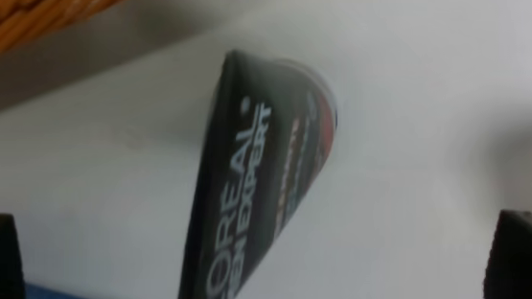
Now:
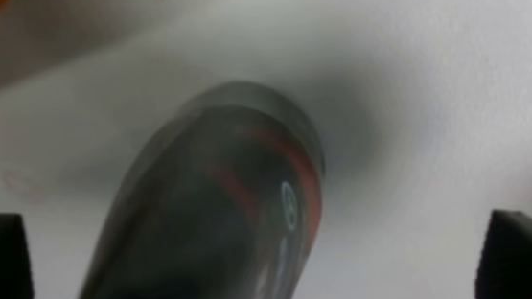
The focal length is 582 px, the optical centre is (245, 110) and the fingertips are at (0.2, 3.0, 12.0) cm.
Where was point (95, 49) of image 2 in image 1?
[184, 38]
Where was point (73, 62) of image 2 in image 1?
[168, 48]
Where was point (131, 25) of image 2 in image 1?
[210, 21]
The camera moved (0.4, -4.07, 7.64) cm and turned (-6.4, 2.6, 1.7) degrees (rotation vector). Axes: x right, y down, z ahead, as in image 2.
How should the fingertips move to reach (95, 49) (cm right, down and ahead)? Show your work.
Same point in image 1: (184, 38)
Lens distortion: small
Without the rotation = (184, 38) rotated by (6.4, -2.6, -1.7) degrees = (152, -28)
Disparity in y = -28 - 49 = -77 px
Pixels from centre = -28 - 110 = -138 px
Depth = (focal length × move down - pixels from centre × move ahead) / disparity = (582 × (-4.07) - (-138) × 7.64) / (-77) = (-2368.74 - (-1054.32)) / (-77) = -1314.42 / (-77) = 17.1 cm
Right of the camera = (x - centre x) × depth / focal length = (95 - 245) × 17.1 / 582 = -4.4 cm
Down from the camera = (y - centre y) × depth / focal length = (49 - 110) × 17.1 / 582 = -1.8 cm
From the fingertips = (right, down, depth) - fingertips = (-4.4, -1.8, 17.1) - (0.2, 3.0, 12.0) = (-4.6, -4.8, 5.1) cm
Between the fingers? no
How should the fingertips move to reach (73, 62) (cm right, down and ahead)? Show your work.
Same point in image 1: (168, 48)
Lens distortion: small
Without the rotation = (168, 48) rotated by (6.4, -2.6, -1.7) degrees = (136, -17)
Disparity in y = -17 - 62 = -79 px
Pixels from centre = -17 - 110 = -127 px
Depth = (focal length × move down - pixels from centre × move ahead) / disparity = (582 × (-4.07) - (-127) × 7.64) / (-79) = (-2368.74 - (-970.28)) / (-79) = -1398.46 / (-79) = 17.7 cm
Right of the camera = (x - centre x) × depth / focal length = (73 - 245) × 17.7 / 582 = -5.2 cm
Down from the camera = (y - centre y) × depth / focal length = (62 - 110) × 17.7 / 582 = -1.5 cm
From the fingertips = (right, down, depth) - fingertips = (-5.2, -1.5, 17.7) - (0.2, 3.0, 12.0) = (-5.4, -4.5, 5.7) cm
Between the fingers? no
